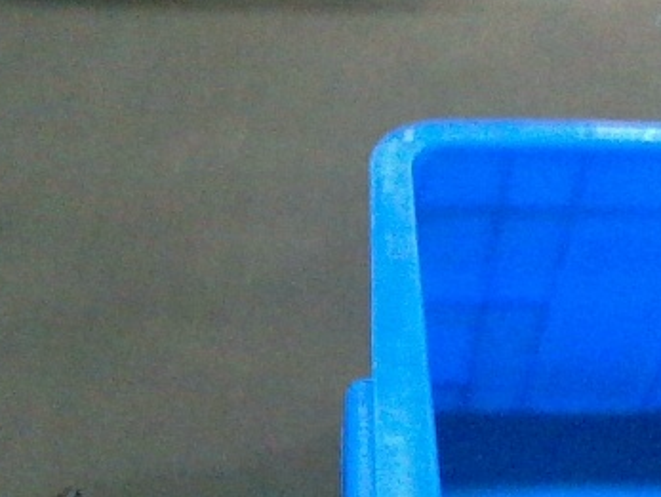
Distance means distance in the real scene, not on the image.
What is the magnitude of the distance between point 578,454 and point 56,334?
1.021 ft

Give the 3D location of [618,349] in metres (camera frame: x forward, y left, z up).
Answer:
(0.350, -0.133, -0.047)

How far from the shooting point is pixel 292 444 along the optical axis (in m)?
0.394

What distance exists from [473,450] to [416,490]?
0.684 feet

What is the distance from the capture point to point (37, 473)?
38.4 centimetres

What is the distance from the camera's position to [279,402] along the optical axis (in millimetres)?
420

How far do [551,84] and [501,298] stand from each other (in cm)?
48.5

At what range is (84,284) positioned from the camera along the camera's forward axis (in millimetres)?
510

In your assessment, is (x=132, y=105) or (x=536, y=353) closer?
(x=536, y=353)

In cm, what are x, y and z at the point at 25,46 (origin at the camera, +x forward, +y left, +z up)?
(82.9, 31.2, 20.5)

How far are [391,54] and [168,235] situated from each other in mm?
364

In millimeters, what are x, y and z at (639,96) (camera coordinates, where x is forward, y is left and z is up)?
(740, -291, 143)

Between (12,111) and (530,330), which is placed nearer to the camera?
(530,330)

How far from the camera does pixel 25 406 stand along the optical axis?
0.422 meters

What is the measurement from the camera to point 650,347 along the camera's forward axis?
349mm

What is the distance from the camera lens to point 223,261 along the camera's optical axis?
1.736 ft

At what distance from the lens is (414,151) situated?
29.3 cm

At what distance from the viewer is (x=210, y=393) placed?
42.8 centimetres

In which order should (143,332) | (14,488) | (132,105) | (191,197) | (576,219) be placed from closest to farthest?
1. (576,219)
2. (14,488)
3. (143,332)
4. (191,197)
5. (132,105)

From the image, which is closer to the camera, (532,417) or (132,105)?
(532,417)

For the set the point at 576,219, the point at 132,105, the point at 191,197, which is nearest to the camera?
the point at 576,219

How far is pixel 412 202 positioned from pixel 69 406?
25.0cm

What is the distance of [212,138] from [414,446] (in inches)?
20.48
